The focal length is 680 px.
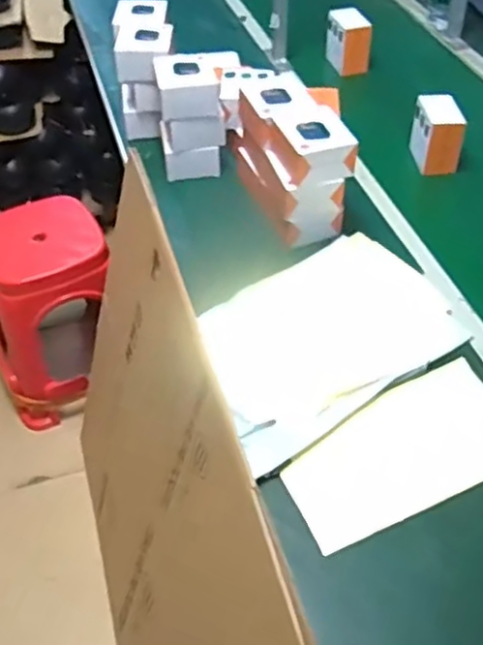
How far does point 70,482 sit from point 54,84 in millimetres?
1085

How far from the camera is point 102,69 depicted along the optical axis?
156.2 centimetres

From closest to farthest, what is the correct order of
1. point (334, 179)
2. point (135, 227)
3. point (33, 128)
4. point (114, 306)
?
point (334, 179), point (135, 227), point (114, 306), point (33, 128)

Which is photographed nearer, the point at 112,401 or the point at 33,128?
the point at 112,401

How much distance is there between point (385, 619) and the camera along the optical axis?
2.398 feet

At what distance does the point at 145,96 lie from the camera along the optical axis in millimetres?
1245

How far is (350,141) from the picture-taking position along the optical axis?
993mm

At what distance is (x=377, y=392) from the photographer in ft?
2.983

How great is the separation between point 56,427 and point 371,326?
98.1 centimetres

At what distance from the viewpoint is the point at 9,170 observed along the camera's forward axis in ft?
6.227

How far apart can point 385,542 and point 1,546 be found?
1044mm

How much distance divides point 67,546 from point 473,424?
1002 mm

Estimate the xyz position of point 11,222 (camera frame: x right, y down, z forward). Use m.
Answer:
(-0.529, -0.231, 1.570)

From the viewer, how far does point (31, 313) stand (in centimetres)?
151.9

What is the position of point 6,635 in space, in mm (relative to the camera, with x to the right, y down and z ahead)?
(-473, 629, 1419)

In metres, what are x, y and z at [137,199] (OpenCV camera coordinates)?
(-0.173, -0.207, 1.137)

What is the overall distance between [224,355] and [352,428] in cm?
19.4

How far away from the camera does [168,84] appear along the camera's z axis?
112.8 cm

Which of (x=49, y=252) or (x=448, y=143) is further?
(x=49, y=252)

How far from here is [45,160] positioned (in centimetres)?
188.3

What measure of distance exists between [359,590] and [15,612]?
98.0 cm

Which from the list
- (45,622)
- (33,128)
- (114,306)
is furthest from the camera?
(33,128)

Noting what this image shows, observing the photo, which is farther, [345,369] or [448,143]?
[448,143]
